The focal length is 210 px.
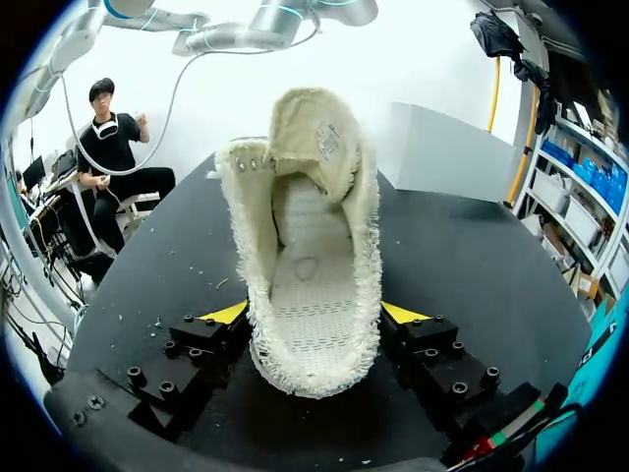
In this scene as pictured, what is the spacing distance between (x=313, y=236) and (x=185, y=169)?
67.26 inches

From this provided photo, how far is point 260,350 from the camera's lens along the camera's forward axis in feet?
0.26

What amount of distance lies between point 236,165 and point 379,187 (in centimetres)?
24.8

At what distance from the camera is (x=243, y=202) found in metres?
0.12

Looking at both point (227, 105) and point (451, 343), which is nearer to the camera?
point (451, 343)

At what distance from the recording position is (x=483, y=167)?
0.937ft

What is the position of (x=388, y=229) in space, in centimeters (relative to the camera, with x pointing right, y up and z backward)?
(8.0, 0.5, -22.2)

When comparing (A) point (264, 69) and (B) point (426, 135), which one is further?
(A) point (264, 69)

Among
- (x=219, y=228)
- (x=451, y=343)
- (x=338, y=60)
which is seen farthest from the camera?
(x=338, y=60)

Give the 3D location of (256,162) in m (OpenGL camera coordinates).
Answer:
(-0.046, 0.053, -0.144)

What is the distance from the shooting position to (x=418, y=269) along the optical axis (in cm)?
17.5

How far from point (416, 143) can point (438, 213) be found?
0.11 m

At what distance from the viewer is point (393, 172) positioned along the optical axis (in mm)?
319

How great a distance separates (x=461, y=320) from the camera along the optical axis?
129 millimetres

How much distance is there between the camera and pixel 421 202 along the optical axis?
0.28 m

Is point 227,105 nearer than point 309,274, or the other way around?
point 309,274

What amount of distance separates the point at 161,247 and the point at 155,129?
1642 mm

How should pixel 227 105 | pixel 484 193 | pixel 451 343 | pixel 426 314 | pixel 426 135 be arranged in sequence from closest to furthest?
pixel 451 343
pixel 426 314
pixel 426 135
pixel 484 193
pixel 227 105

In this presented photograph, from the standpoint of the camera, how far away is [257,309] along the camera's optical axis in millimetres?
88

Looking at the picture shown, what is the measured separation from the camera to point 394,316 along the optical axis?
0.09 m

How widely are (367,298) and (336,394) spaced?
0.205 feet

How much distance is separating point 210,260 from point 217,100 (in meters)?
1.47

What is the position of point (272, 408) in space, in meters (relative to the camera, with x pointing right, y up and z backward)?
(-0.025, -0.097, -0.083)
